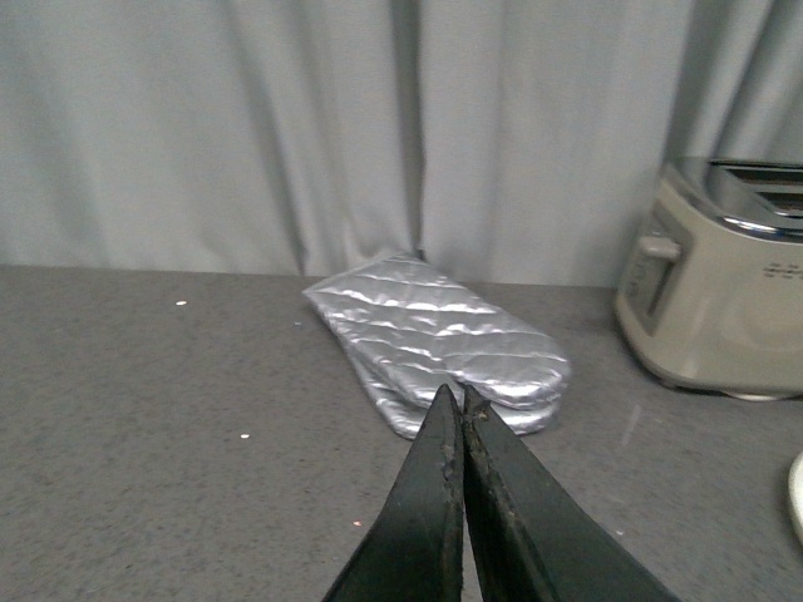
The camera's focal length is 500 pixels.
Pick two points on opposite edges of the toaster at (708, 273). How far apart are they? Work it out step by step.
Actual size ≈ 22.5 cm
Opposite edges: (708, 159), (708, 389)
Apparent size = 389 − 159 = 230 px
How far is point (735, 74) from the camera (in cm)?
48.1
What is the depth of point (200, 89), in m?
0.511
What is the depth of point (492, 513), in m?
0.073
